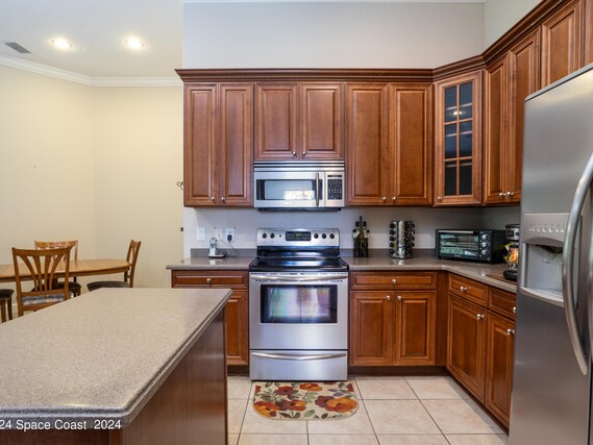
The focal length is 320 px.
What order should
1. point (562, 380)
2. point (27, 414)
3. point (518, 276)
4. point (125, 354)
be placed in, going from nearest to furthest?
1. point (27, 414)
2. point (125, 354)
3. point (562, 380)
4. point (518, 276)

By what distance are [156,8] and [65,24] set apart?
3.67 ft

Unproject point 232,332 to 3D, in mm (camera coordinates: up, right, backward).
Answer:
(-904, -515, -2629)

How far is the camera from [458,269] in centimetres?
238

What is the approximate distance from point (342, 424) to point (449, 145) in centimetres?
232

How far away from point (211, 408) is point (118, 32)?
4.09m

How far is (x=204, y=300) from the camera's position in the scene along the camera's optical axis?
1.38 metres

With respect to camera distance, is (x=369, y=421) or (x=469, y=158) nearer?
(x=369, y=421)

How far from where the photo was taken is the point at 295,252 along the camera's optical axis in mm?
3025

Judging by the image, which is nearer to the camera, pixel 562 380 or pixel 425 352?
pixel 562 380

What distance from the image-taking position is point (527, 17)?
1986 mm

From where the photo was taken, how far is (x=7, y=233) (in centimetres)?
414

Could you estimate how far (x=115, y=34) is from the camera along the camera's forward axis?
3.72 m

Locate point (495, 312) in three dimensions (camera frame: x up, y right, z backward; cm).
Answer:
(-56, 124, -194)

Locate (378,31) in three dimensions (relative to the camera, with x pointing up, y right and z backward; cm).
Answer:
(187, 81, -311)

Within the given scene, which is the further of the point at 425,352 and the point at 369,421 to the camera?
the point at 425,352

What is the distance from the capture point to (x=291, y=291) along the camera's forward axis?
8.46 ft

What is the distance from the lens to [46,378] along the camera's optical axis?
0.70 meters

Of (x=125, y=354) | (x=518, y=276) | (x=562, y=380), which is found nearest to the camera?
(x=125, y=354)

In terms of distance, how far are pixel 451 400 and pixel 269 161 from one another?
2.37 m

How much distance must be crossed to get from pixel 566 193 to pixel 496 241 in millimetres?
1514

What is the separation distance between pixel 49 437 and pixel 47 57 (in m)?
5.10

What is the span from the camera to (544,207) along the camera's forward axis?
1.24 meters
